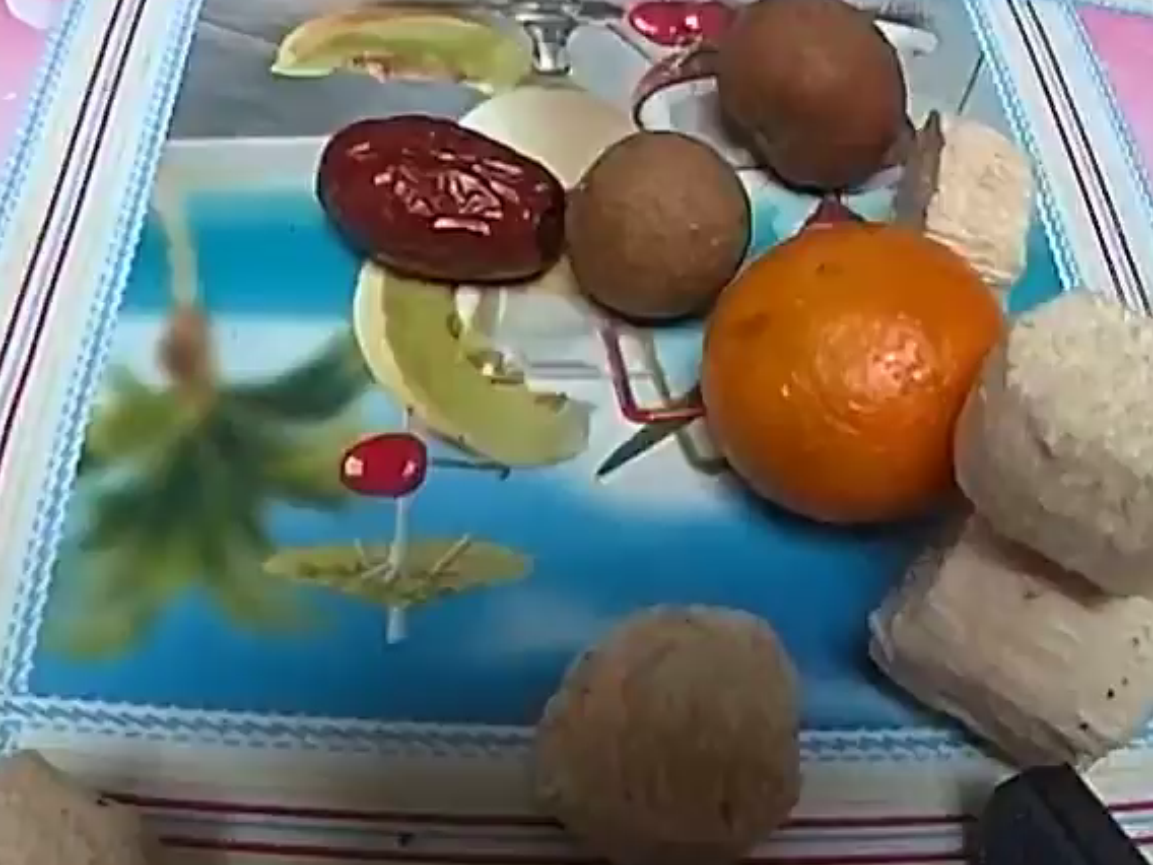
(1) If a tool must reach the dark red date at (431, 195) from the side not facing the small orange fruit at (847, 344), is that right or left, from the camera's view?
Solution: Left.
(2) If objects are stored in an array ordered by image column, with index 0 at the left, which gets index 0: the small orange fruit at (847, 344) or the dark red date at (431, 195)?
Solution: The dark red date.
